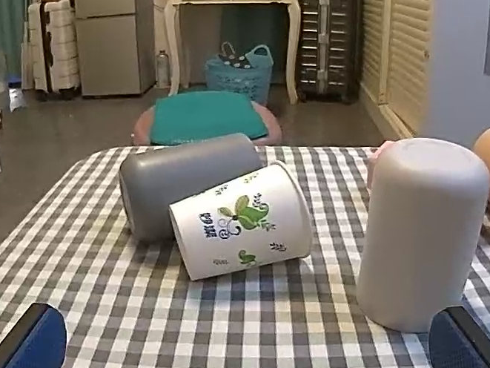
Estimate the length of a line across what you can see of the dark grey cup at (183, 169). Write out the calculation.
Real size ≈ 9.6 cm
Edge pixels: (126, 215), (225, 137)
Size in pixels = √((225 − 126)² + (215 − 137)²) = 126 px
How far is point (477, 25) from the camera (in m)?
1.264
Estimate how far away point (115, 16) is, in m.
2.492
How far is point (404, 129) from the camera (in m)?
1.751
